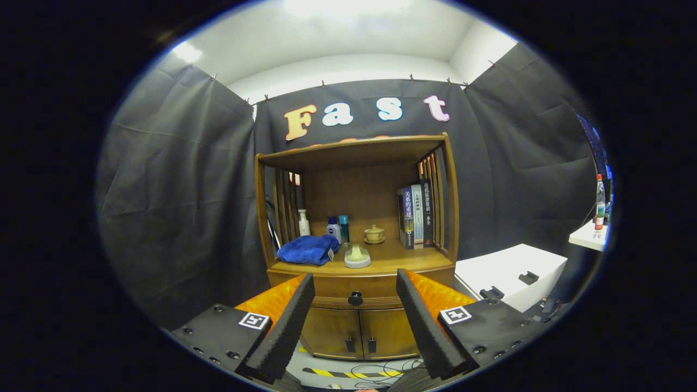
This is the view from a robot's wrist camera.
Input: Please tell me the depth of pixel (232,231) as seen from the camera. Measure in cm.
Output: 94.6
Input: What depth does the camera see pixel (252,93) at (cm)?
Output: 138.9
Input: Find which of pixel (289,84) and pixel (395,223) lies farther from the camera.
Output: pixel (289,84)
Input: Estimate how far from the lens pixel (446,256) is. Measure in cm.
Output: 47.2
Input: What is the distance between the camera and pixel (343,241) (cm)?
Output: 76.9
